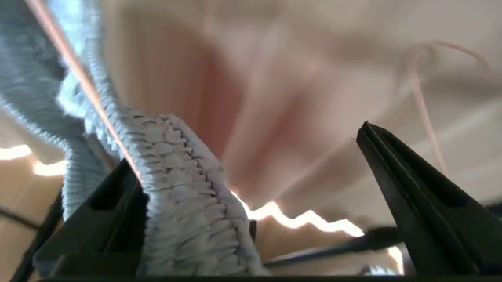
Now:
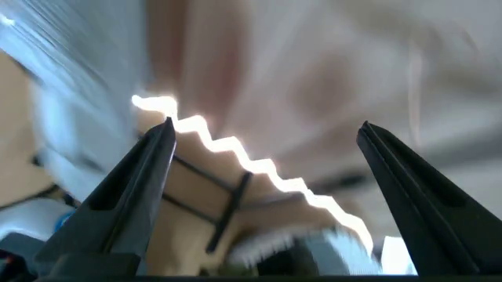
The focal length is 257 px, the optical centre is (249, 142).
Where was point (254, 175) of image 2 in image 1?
[259, 221]
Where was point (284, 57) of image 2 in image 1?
[258, 107]
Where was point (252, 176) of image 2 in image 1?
[257, 223]
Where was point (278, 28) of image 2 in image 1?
[243, 83]
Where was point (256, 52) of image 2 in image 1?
[227, 110]
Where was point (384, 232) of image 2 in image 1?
hidden
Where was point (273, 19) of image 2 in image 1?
[236, 76]
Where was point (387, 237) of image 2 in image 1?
hidden
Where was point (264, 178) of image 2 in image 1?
[271, 221]
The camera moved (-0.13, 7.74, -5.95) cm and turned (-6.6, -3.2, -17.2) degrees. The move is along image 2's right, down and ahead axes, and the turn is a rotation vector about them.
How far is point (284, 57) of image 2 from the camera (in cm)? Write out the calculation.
Match in image 1: (258, 107)
Lens distortion: small
With the camera's turn undone = (258, 107) rotated by (6.6, 3.2, 17.2) degrees = (287, 83)
Parallax in y = 83 − 57 = 26 px
Pixels from centre = 83 − 142 = -59 px
Depth = (focal length × move down − pixels from centre × move ahead) / parallax = (257 × 7.74 − (-59) × (-5.95)) / 26 = (1989.18 − 351.05) / 26 = 1638.13 / 26 = 63.0 cm
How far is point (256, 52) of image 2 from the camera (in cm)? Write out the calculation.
Match in image 1: (227, 110)
Lens distortion: small
With the camera's turn undone = (227, 110) rotated by (6.6, 3.2, 17.2) degrees = (256, 77)
Parallax in y = 77 − 52 = 25 px
Pixels from centre = 77 − 142 = -65 px
Depth = (focal length × move down − pixels from centre × move ahead) / parallax = (257 × 7.74 − (-65) × (-5.95)) / 25 = (1989.18 − 386.75) / 25 = 1602.43 / 25 = 64.1 cm
